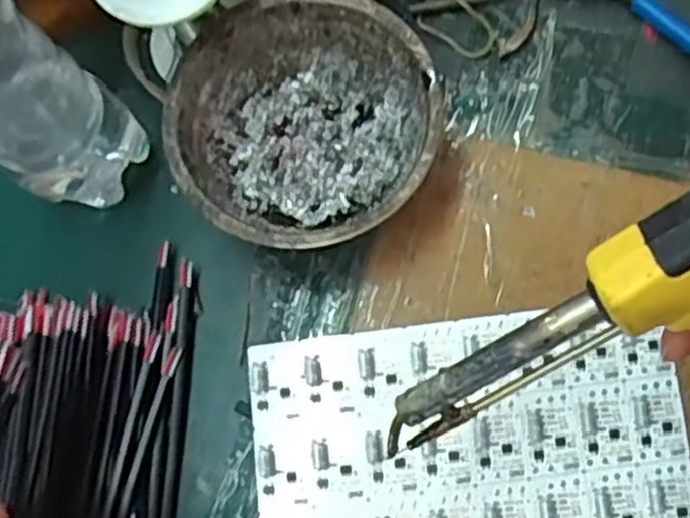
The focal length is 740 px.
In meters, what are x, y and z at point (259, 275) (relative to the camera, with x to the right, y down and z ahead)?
(-0.041, 0.010, 0.392)

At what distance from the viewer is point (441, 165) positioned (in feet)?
1.282

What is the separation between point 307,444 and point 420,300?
0.088 m

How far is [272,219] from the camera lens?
385 millimetres

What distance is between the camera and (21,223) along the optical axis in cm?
42.6

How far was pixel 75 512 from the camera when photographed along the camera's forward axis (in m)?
0.358

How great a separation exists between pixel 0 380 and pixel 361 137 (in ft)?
0.679

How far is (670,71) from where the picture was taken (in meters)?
0.378

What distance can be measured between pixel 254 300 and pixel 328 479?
9.8 cm

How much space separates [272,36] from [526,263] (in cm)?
17.0

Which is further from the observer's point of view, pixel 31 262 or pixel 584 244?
pixel 31 262

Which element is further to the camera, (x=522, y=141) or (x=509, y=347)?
(x=522, y=141)

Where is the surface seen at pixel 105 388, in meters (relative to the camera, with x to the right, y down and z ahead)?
(-0.110, 0.063, 0.377)

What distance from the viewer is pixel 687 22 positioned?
375mm

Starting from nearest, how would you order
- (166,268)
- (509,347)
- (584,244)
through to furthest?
(509,347) < (584,244) < (166,268)

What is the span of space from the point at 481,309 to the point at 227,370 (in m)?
0.128

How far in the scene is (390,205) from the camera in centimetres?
34.7

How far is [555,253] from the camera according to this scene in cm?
35.9

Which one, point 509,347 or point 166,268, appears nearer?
point 509,347

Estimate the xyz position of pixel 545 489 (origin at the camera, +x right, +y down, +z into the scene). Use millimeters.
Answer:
(92, 107, 323)

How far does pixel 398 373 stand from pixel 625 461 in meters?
0.117

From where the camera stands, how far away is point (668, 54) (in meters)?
0.381

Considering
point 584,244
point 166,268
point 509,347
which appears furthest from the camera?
point 166,268
